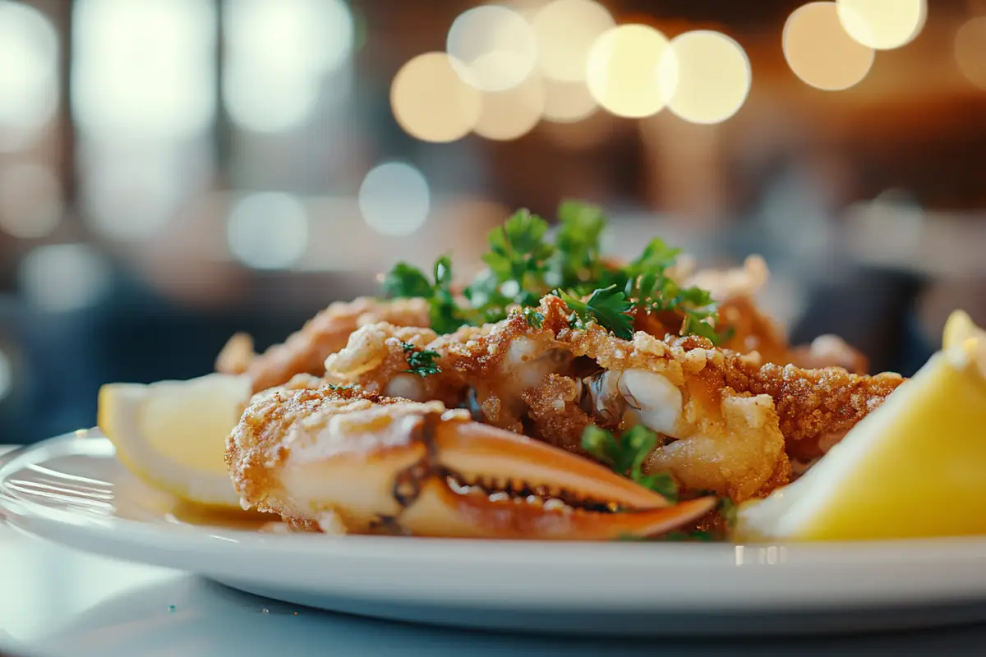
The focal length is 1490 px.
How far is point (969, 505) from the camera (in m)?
0.283
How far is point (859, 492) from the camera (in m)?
0.282
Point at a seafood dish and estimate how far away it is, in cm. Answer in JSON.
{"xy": [541, 399], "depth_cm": 33.1}
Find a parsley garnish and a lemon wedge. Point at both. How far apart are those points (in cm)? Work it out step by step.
Parsley garnish: at (558, 275), depth: about 40.9 cm
Lemon wedge: at (177, 434), depth: about 39.2 cm
Gap across the image: about 11.0 cm
Depth gap = 40.9 - 39.2 = 1.7 cm
Total distance = sqrt(gap across the image^2 + depth gap^2) = sqrt(11.0^2 + 1.7^2) = 11.1 cm
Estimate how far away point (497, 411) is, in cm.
33.4
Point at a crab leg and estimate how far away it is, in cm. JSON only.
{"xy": [428, 475], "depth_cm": 28.6}
